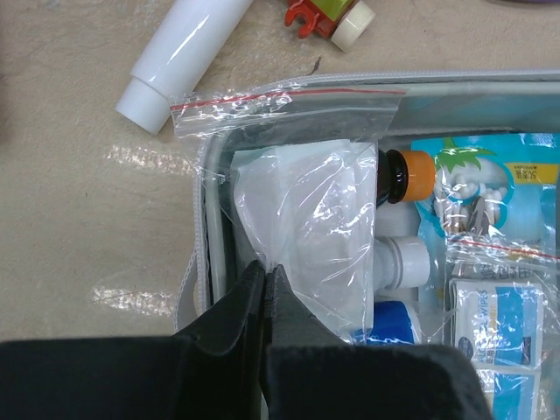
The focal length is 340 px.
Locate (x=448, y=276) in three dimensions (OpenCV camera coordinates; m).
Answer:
(0.093, 0.036, 0.194)

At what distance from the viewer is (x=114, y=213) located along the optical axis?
19.9 centimetres

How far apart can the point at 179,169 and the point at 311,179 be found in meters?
0.10

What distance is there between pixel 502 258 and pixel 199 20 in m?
0.21

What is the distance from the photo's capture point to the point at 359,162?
0.470ft

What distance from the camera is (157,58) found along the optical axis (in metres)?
0.17

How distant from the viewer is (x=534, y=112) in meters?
0.17

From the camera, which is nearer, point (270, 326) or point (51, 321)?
point (270, 326)

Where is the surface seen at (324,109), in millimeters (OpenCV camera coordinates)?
(16, -42, 137)

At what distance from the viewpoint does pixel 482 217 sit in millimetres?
193

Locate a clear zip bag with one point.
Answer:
(302, 220)

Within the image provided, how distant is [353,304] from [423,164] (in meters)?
0.08

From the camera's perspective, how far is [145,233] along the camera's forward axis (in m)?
0.20

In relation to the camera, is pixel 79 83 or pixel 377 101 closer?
pixel 377 101

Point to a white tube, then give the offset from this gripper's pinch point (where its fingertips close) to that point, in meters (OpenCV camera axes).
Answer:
(179, 57), offset (-0.047, -0.105, 0.028)

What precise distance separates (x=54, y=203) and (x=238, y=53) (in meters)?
0.14

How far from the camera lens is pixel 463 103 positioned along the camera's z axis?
0.508 ft

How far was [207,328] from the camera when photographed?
0.08m

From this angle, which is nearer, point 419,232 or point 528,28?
point 419,232
